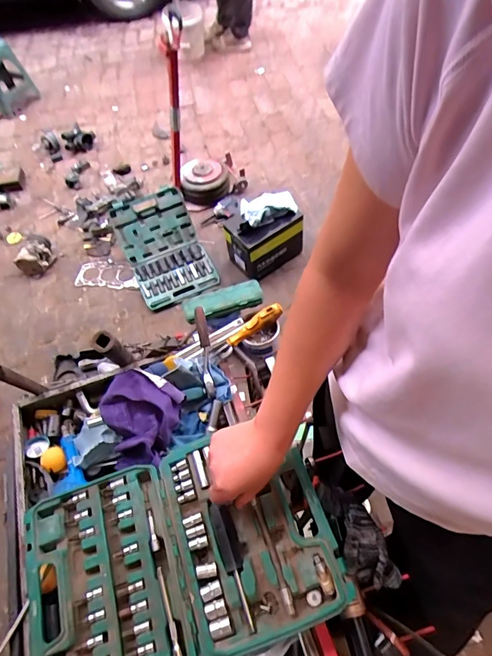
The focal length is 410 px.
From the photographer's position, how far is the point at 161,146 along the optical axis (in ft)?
6.827

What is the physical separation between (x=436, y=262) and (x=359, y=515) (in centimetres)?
43.8

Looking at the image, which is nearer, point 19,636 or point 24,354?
point 19,636

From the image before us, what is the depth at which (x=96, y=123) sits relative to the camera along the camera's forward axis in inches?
82.82

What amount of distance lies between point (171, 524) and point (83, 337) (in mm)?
1132

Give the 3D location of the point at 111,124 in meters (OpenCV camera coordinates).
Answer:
(-0.673, -1.021, 2.040)

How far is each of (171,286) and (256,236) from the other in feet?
1.259

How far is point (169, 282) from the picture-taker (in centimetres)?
162.0

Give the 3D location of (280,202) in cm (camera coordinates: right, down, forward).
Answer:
(13.5, -48.5, 157.9)

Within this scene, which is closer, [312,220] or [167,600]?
[167,600]

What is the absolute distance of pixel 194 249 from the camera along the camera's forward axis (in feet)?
5.559

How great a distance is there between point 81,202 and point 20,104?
0.731 meters

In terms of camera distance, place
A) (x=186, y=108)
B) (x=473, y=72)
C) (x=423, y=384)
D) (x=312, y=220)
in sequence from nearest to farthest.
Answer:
(x=473, y=72)
(x=423, y=384)
(x=312, y=220)
(x=186, y=108)

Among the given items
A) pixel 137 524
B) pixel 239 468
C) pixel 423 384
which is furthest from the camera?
pixel 137 524

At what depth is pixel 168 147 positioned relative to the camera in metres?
2.101

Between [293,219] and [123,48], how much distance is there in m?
1.524

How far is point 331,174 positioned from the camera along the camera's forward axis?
1965 mm

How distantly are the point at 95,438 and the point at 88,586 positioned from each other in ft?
0.670

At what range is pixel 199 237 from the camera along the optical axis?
5.606 feet

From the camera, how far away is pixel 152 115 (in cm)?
215.8

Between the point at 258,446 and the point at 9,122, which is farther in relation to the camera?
the point at 9,122

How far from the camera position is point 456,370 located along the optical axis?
0.734 feet

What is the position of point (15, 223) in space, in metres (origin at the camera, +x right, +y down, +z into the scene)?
(-1.000, -0.452, 1.765)
